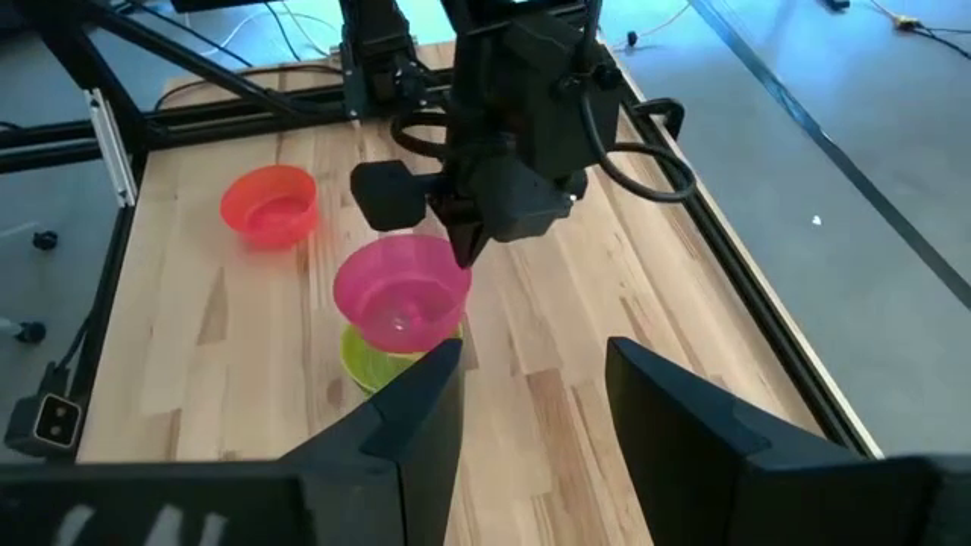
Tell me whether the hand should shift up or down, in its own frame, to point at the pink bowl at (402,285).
down
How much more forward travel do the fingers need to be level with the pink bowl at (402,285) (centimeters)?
about 35.1 centimetres
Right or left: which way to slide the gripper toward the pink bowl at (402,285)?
left
